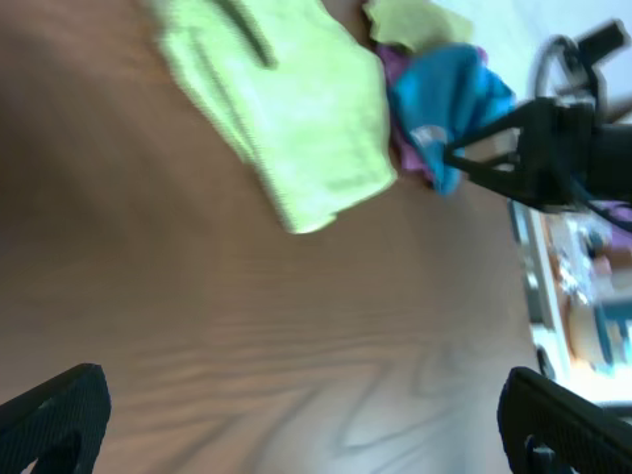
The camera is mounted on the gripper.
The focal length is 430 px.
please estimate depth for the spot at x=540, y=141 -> about 29.5 cm
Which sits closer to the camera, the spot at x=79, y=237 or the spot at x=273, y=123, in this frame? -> the spot at x=79, y=237
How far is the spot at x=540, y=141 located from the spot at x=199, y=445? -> about 28.5 cm
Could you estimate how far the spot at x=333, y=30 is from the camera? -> about 37.9 cm
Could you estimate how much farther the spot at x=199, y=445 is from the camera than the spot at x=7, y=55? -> about 4.3 cm
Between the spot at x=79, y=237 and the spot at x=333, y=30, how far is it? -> about 29.1 cm
